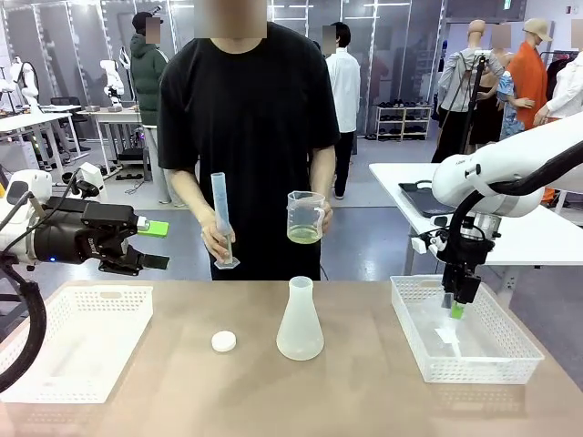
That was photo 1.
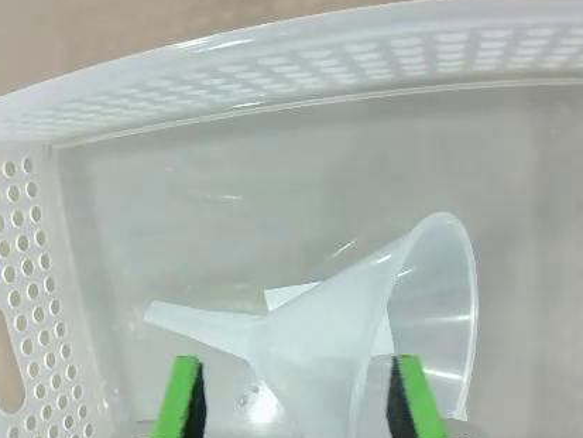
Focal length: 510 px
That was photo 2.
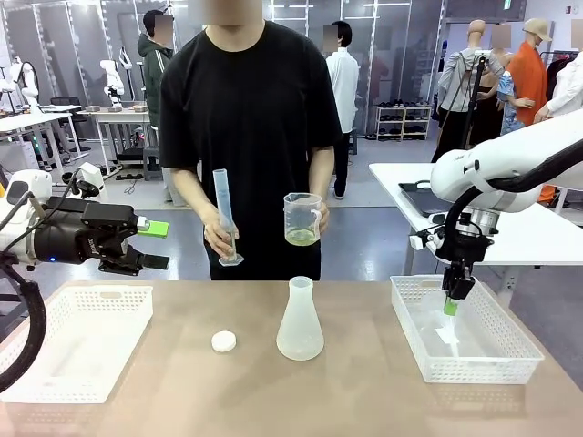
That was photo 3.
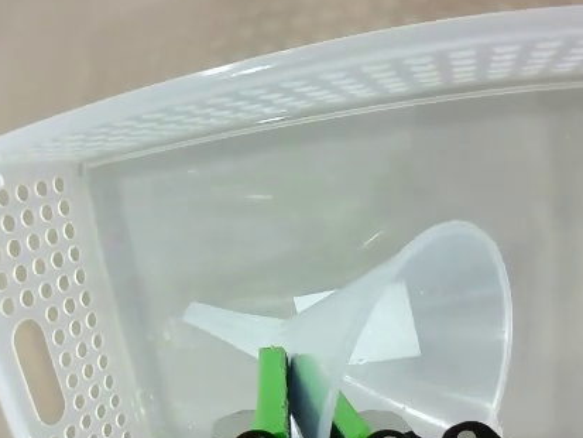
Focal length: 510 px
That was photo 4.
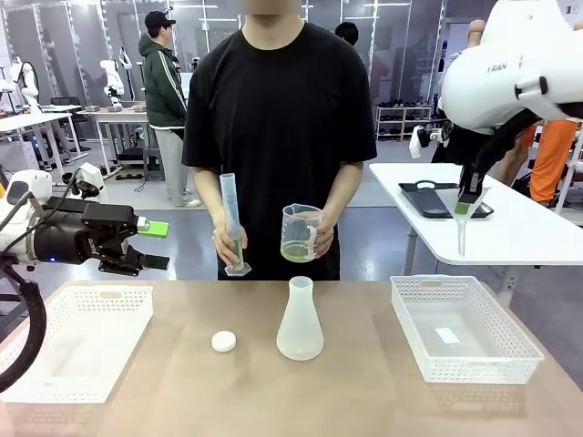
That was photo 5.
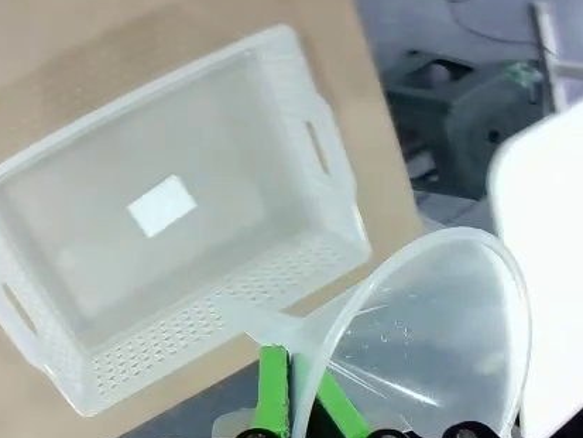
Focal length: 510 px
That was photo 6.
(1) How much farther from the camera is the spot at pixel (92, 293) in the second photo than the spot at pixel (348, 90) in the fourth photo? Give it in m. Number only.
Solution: 0.08
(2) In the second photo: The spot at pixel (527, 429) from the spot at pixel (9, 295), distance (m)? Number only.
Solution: 0.25
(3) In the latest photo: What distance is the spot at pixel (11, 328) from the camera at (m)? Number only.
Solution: 0.34
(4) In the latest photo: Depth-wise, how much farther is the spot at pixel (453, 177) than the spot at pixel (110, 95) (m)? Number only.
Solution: 0.80
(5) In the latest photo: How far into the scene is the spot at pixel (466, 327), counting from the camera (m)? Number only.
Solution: 0.21
